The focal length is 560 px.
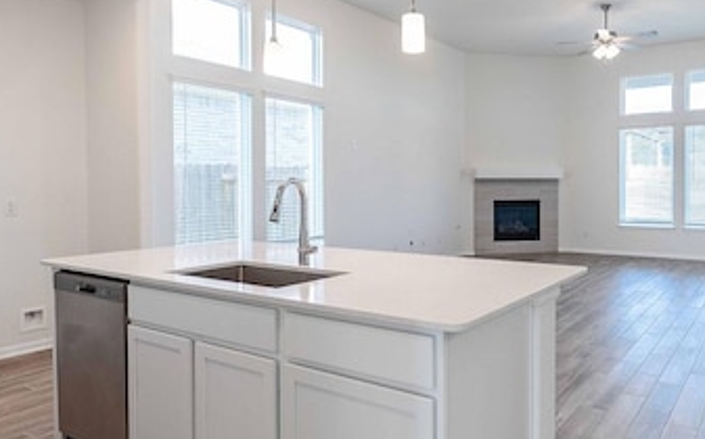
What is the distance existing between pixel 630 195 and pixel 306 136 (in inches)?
213

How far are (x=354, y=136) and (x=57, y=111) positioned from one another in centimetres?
305

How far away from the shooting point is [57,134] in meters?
4.78

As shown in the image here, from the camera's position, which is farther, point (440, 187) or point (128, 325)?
point (440, 187)

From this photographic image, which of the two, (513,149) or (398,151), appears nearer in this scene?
(398,151)

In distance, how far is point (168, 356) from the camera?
2361 millimetres

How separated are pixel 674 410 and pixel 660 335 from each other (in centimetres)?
149

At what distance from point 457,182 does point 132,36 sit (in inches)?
214

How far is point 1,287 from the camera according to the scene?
4598mm

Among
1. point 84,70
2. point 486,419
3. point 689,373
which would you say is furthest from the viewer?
point 84,70

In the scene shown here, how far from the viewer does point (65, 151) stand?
15.9ft

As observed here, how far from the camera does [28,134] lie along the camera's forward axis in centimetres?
465

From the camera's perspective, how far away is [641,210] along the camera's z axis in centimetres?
826

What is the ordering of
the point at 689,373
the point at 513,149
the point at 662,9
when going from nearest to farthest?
the point at 689,373 → the point at 662,9 → the point at 513,149

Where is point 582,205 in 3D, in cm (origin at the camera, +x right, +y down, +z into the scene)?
(389, -23, 881)

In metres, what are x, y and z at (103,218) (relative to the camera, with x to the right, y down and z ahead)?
(-1.91, -0.03, 4.82)

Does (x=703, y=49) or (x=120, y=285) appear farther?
(x=703, y=49)

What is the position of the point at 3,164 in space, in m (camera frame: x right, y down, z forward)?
(-2.50, -0.43, 4.55)

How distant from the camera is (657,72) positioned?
25.8ft

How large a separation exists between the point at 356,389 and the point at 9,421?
8.42 feet

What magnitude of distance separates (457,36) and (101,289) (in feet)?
21.5

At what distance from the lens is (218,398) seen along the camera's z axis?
2163mm

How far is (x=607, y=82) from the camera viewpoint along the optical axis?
839 cm
